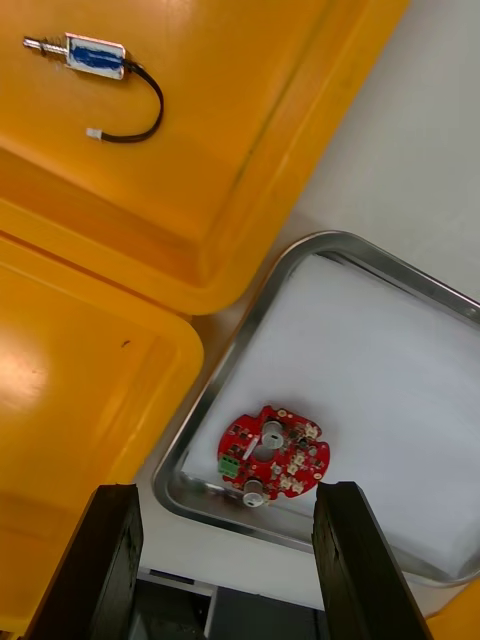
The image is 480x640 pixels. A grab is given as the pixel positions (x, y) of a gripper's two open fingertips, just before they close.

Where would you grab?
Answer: [[98, 99], [101, 18]]

